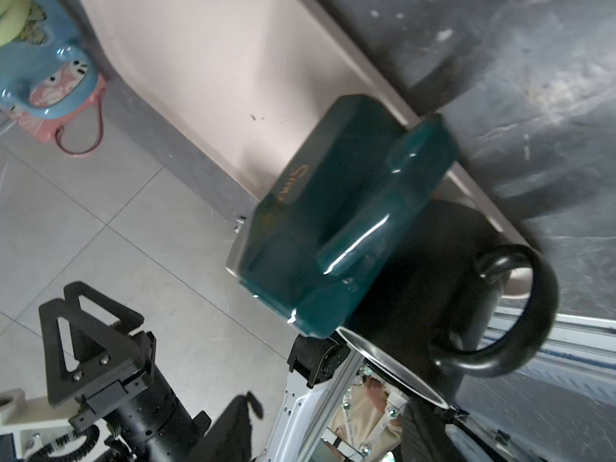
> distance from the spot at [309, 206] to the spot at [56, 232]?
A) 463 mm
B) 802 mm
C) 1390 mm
B
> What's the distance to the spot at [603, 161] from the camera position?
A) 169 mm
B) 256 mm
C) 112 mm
C
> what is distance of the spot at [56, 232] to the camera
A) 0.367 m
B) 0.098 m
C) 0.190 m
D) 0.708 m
D
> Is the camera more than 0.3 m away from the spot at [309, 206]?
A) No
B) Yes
A
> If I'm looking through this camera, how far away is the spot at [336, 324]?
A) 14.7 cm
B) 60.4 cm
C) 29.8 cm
A
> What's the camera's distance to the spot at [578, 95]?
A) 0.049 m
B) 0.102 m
B
